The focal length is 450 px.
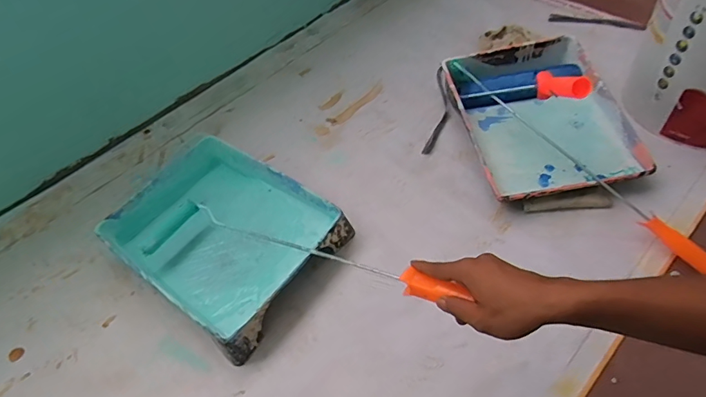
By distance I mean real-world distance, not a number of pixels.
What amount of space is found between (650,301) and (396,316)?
361mm

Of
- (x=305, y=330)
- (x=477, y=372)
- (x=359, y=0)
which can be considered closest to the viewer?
(x=477, y=372)

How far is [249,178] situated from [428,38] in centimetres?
52.5

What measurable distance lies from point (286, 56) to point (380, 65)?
0.22 m

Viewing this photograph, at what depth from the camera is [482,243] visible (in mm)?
729

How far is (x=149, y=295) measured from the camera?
721mm

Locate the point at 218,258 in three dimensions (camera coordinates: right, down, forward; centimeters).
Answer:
(-21.7, 9.6, 72.3)

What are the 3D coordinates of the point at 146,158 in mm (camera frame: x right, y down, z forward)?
(-416, -81, 906)

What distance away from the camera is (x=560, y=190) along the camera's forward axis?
27.81 inches

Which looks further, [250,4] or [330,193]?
[250,4]

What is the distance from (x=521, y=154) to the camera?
784mm

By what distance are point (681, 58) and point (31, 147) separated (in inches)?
44.39

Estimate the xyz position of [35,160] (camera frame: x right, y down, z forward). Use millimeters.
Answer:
(-613, -74, 868)

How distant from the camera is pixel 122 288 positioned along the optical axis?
2.412 feet

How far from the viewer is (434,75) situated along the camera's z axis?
96.1 cm

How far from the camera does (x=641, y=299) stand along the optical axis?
362mm

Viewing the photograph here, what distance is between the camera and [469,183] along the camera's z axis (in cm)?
76.5

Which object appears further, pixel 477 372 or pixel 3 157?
pixel 3 157

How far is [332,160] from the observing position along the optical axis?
852 millimetres

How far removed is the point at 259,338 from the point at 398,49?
68.5 cm

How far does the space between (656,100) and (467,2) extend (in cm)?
47.7

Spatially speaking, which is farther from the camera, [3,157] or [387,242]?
[3,157]

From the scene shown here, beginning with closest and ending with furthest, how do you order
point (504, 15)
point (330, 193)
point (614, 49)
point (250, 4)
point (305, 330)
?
point (305, 330)
point (330, 193)
point (614, 49)
point (504, 15)
point (250, 4)
